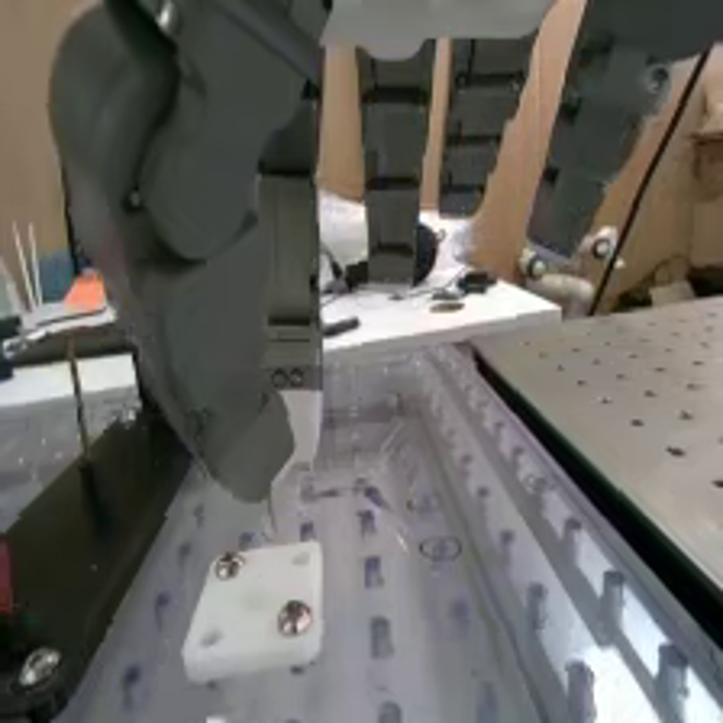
The actual distance between pixel [305, 569] and the small white block at [259, 611] is close to 1.8cm.
From the camera, pixel [340, 234] is more distant than pixel [279, 495] by 81.4cm.
The camera depth at the small white block at [259, 611] is 13.4cm.
Along the camera's viewing axis, pixel [705, 485] is 17.1cm out.
The straight-line distance between pixel [427, 292] and pixel [705, 485] is 71.7cm.
The camera's distance to pixel [305, 569] comes out to 14.7cm.
Measured from the camera, the farther of pixel [614, 295] and pixel [543, 382] is pixel [614, 295].
The distance from the camera to pixel [427, 292] is 87.4cm.
